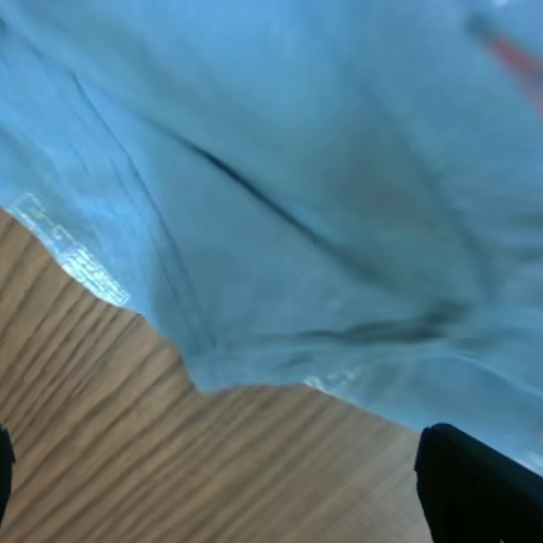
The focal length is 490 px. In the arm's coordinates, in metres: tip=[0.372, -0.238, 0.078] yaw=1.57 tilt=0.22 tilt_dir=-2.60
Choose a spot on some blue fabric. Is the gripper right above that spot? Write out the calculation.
Blue fabric: pixel (279, 165)
Where the gripper would land: (240, 311)
Error right in the image ≈ 0.012 m
Error up in the image ≈ 0.051 m
Image right, in the arm's axes = (cos(yaw), sin(yaw)) = (cos(1.57), sin(1.57)) = (0.001, 1.000)
Image up, in the arm's axes = (-sin(yaw), cos(yaw)) = (-1.000, 0.001)
Move = error right · image right + error up · image up = 0.012 · (0.001, 1.000) + 0.051 · (-1.000, 0.001) = (-0.051, 0.012) m
Goal = tip + move = (0.372, -0.238) + (-0.051, 0.012) = (0.321, -0.226) m
Distance to move = √((-0.051)² + 0.012²) = 0.052 m
Lined up (within 0.02 m)? 0.052 ≥ 0.02, so no
